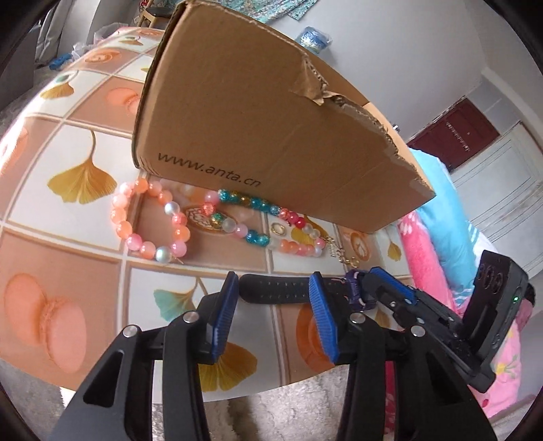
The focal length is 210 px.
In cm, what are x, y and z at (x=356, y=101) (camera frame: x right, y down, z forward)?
(14.2, -21.3, 28.4)

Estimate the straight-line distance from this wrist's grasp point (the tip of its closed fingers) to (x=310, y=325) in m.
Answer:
0.049

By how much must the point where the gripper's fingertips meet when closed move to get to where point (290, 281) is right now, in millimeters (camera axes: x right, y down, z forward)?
(13, 1, 9)

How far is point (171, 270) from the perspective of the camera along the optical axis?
0.346 feet

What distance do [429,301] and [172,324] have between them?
186 millimetres

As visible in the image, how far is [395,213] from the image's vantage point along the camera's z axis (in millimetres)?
217

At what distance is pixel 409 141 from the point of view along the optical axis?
2255 mm

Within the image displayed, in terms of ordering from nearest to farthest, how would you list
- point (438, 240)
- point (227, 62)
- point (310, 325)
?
point (227, 62) → point (310, 325) → point (438, 240)

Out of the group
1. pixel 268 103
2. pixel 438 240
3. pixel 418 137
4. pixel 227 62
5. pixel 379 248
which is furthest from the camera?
pixel 418 137

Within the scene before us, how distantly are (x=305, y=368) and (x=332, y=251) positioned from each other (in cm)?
11.4

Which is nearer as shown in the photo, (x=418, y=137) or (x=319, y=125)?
(x=319, y=125)

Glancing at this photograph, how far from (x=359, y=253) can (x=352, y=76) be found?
2.092 metres

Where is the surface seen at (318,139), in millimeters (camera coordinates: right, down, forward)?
(28, -53, 114)

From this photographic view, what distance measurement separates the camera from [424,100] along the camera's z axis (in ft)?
5.484

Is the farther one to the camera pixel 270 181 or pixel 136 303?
pixel 270 181

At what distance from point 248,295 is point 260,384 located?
0.058 metres

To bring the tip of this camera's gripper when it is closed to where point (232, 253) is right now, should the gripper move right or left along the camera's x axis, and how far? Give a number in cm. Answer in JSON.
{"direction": "left", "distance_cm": 2.5}

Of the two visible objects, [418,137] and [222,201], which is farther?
[418,137]

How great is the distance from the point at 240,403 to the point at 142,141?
0.229 metres

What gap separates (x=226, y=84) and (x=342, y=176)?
0.353 ft

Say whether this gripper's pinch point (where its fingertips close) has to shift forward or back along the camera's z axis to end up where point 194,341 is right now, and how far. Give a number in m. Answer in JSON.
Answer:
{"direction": "back", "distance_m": 0.066}

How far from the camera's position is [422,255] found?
34.6 cm

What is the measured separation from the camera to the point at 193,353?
60 millimetres

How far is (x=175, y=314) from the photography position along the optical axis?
95 mm

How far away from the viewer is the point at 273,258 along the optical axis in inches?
6.07

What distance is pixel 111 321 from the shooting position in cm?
7.2

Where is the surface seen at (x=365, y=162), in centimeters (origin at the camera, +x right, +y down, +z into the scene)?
(6.8, -4.8, 13.5)
